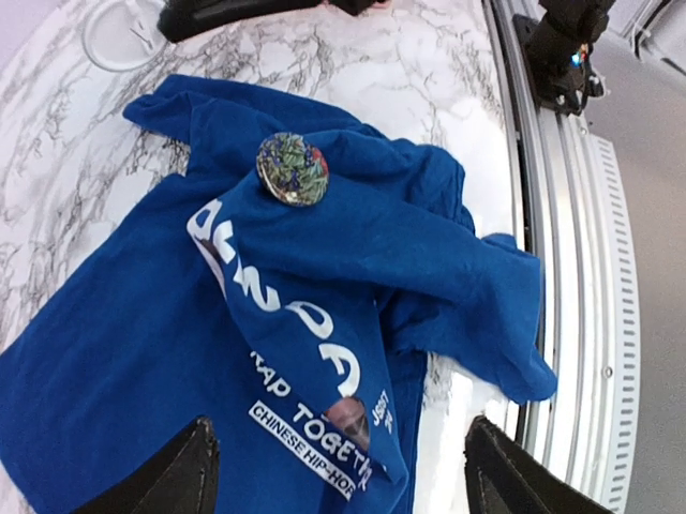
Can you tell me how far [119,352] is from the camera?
234 millimetres

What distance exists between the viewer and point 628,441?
240 millimetres

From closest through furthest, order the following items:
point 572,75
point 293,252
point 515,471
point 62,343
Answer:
point 515,471
point 293,252
point 62,343
point 572,75

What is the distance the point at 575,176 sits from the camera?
335 mm

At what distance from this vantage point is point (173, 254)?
26.3 centimetres

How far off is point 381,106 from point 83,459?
0.401m

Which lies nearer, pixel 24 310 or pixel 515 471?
pixel 515 471

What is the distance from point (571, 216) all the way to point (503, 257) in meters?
0.191

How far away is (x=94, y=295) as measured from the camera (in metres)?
0.247

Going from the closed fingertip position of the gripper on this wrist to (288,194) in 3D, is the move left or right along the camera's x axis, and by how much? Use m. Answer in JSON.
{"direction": "left", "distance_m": 0.026}

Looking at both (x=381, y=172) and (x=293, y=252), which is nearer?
(x=293, y=252)

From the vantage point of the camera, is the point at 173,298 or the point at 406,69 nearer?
the point at 173,298

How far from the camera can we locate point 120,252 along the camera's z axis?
0.260 meters

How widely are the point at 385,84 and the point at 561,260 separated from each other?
9.54 inches

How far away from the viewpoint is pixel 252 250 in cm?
18.0

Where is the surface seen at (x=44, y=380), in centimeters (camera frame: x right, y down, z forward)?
(-24.2, 10.6, 21.9)

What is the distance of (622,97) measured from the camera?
39.5cm

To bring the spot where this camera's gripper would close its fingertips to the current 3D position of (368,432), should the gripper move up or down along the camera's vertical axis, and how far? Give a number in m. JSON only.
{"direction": "down", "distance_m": 0.037}

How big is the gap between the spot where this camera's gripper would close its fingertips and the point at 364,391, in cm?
9.2

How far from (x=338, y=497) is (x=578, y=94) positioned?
19.94 inches

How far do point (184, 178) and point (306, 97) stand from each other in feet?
0.430

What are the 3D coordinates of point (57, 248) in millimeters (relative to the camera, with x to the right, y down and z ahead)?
(-255, -2, 263)

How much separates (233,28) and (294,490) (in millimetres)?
460

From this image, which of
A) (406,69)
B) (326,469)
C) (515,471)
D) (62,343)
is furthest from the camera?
(406,69)

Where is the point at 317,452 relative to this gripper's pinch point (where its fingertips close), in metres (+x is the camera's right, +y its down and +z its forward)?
(-0.015, 0.078, 0.121)

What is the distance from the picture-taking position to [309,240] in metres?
0.187

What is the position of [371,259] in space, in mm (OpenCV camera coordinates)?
(16, 4, 184)
